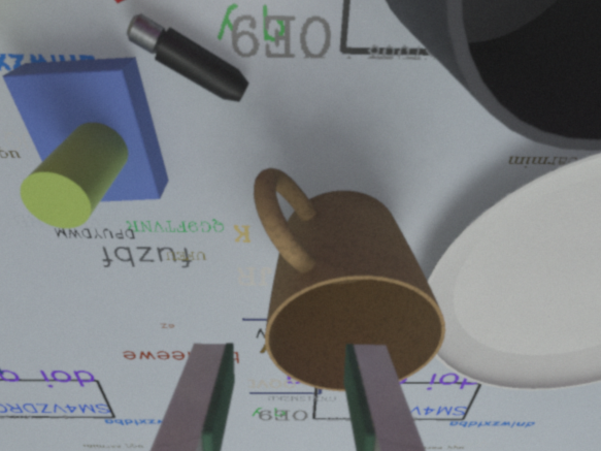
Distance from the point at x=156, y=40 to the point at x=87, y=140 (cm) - 5.1 centimetres
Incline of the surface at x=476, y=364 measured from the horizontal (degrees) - 30 deg
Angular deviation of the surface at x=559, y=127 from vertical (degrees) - 0 deg
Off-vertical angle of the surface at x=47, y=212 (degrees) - 90 deg
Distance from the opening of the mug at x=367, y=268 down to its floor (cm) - 7.2 centimetres
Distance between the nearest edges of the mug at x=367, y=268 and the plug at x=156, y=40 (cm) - 3.3 centimetres
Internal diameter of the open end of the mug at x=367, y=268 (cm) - 8.0 centimetres
